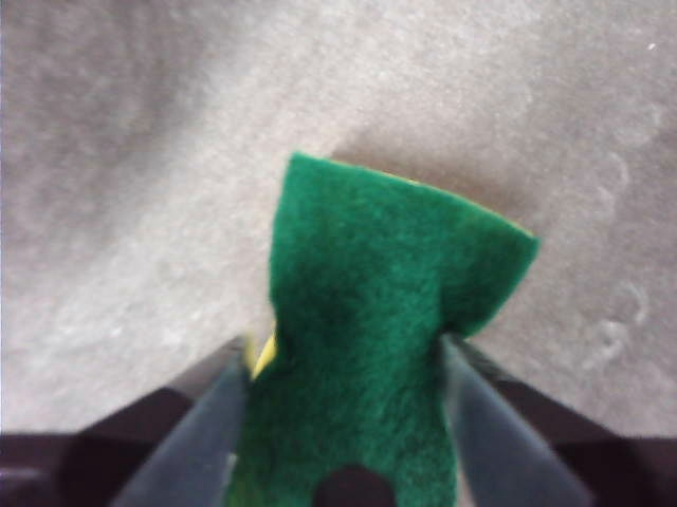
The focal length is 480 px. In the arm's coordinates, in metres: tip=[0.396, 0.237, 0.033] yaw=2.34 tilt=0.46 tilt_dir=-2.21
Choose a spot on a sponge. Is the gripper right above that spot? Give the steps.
Sponge: at (370, 350)
Where the gripper would land: (346, 344)
Offset right in the picture ~ 0.007 m
Offset up in the picture ~ 0.000 m
Picture right, in the arm's axes = (cos(yaw), sin(yaw)) = (cos(2.34), sin(2.34)) = (-0.696, 0.718)
Picture up, in the arm's axes = (-sin(yaw), cos(yaw)) = (-0.718, -0.696)
Move = offset right * picture right + offset up * picture up = 0.007 * (-0.696, 0.718) + 0.000 * (-0.718, -0.696) = (-0.005, 0.005) m
New position = tip + move = (0.396, 0.237) + (-0.005, 0.005) = (0.391, 0.242) m
Distance to move = sqrt((-0.005)**2 + 0.005**2) = 0.007 m
Lined up (within 0.02 m)? 0.007 < 0.02, so yes
